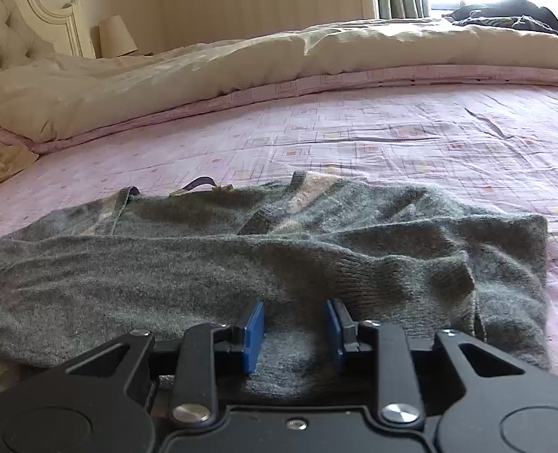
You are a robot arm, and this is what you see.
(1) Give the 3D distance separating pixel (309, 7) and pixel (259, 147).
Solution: 186.8 cm
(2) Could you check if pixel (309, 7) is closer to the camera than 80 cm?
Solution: no
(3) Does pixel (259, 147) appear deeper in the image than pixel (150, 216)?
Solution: yes
